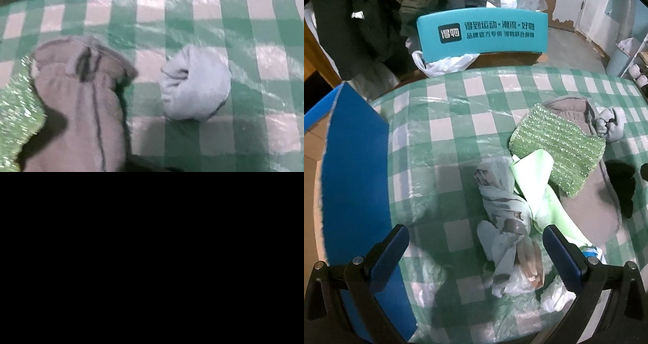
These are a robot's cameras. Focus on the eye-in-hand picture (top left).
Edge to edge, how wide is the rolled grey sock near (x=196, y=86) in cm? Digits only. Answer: 6.0
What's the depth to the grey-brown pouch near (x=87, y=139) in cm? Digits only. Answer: 18.2
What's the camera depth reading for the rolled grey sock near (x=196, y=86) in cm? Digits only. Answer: 18.9
